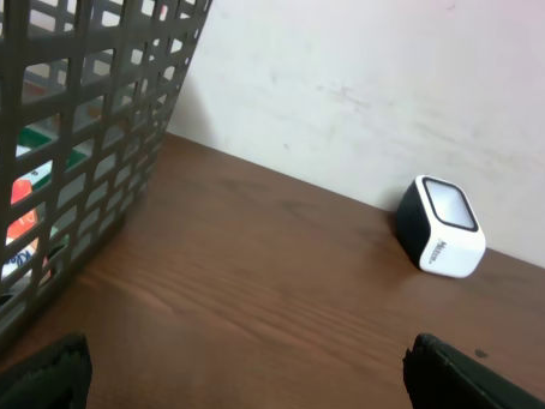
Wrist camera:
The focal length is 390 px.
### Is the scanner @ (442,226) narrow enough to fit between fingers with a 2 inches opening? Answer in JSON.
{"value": false}

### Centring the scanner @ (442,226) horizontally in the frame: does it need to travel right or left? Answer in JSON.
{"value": "left"}

